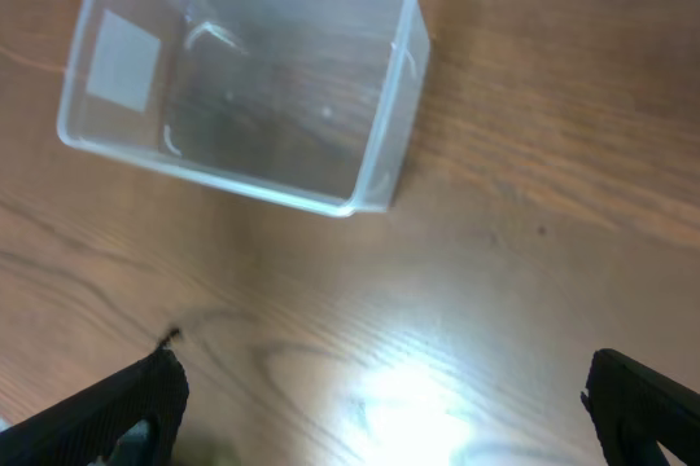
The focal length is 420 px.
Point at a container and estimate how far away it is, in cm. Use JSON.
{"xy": [249, 96], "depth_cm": 44.2}
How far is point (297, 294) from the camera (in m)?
0.41
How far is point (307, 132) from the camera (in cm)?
41.6
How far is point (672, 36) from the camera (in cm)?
31.6
